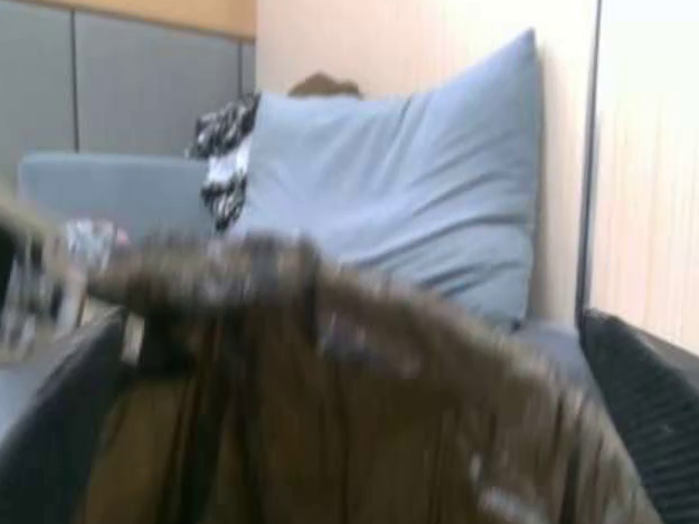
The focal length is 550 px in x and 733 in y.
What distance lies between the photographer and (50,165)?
1.441 metres

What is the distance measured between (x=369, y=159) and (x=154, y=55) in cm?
99.3

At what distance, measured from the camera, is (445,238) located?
885mm

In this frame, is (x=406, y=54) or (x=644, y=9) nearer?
(x=644, y=9)

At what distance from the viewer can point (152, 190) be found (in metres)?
1.574

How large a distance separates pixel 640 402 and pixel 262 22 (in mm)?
1859

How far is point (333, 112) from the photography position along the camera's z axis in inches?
44.04

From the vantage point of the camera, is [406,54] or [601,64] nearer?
[601,64]

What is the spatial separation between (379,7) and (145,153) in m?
0.840

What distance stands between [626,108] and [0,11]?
152.2 centimetres

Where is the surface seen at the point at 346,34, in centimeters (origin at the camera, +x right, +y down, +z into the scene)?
(-1.1, -43.4, 143.6)

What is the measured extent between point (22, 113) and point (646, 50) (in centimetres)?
150.7

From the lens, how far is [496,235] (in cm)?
88.4

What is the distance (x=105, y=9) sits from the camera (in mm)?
1600

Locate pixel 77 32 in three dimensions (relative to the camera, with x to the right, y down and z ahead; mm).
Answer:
(-790, -499, 1569)

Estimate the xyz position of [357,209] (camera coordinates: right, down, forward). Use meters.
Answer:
(0.012, -0.068, 0.983)

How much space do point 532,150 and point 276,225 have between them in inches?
18.56

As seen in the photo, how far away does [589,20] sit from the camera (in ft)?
2.958

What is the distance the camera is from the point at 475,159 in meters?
0.938

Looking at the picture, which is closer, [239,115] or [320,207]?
[320,207]

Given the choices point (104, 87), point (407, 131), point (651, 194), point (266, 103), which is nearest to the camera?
point (651, 194)

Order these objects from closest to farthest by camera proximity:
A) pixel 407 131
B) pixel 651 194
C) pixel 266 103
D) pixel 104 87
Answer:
1. pixel 651 194
2. pixel 407 131
3. pixel 266 103
4. pixel 104 87

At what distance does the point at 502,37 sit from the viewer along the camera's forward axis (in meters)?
1.035
